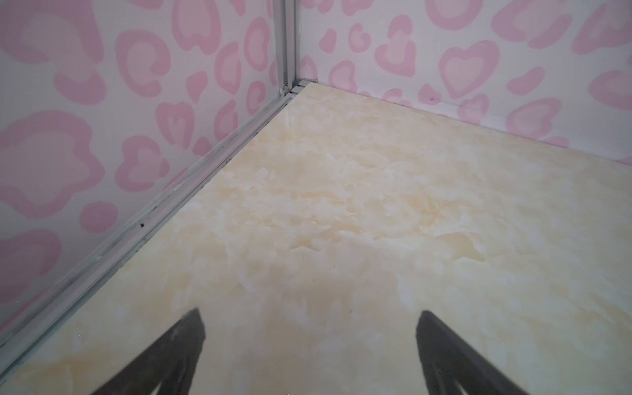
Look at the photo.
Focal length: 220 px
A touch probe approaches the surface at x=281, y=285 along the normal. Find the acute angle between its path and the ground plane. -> 90°
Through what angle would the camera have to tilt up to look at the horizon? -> 50°
